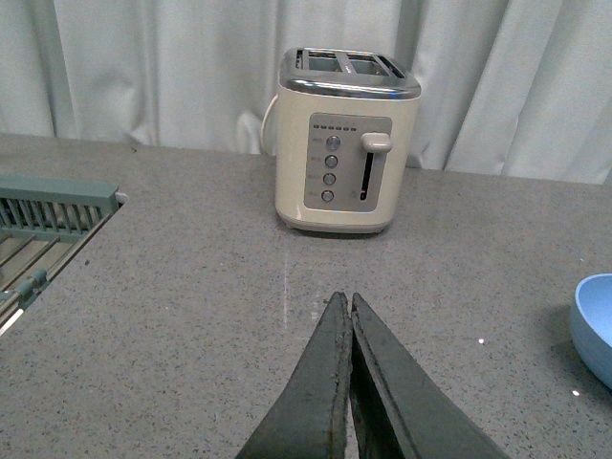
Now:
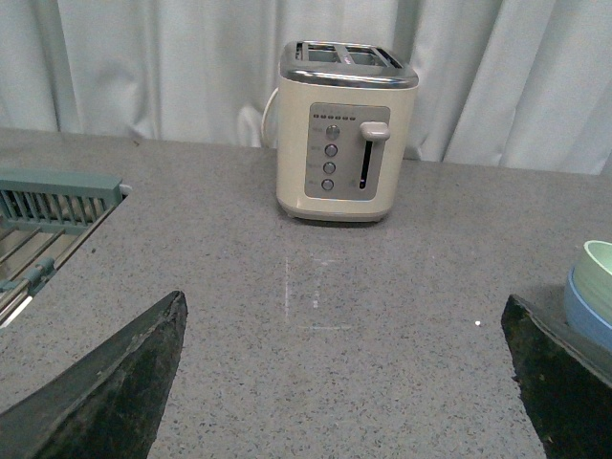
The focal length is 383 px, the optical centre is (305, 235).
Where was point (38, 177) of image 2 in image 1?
[33, 184]
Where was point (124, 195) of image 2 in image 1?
[120, 204]
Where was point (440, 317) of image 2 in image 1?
[442, 335]
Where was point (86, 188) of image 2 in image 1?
[82, 197]
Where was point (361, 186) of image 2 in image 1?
[362, 198]
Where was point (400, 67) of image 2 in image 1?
[402, 76]
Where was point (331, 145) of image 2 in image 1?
[331, 156]
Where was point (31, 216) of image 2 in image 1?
[25, 224]
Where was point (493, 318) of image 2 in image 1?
[497, 336]
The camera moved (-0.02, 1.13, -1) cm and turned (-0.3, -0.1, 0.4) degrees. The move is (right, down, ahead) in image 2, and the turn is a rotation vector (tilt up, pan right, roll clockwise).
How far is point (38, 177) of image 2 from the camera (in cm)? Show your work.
In image 1: (33, 184)
Lens distortion: small
Corrected for the turn = (33, 184) rotated by (0.3, 0.1, -0.4) degrees = (33, 184)
Shift in y = 184 − 177 = 7 px, too small to triangulate
Depth ≈ 56.1 cm
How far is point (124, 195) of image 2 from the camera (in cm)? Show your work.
In image 1: (120, 204)
Lens distortion: small
Corrected for the turn = (120, 204) rotated by (0.3, 0.1, -0.4) degrees = (121, 203)
Shift in y = 203 − 195 = 8 px, too small to triangulate
Depth ≈ 55.9 cm
